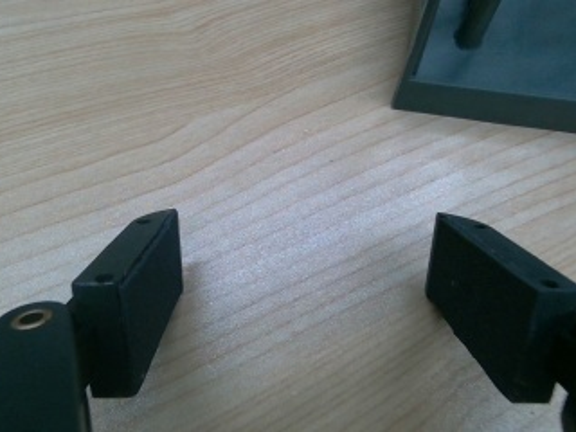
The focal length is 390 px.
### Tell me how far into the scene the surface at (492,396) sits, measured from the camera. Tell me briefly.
The surface at (492,396) is at a depth of 99 mm.

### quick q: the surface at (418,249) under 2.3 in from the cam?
no

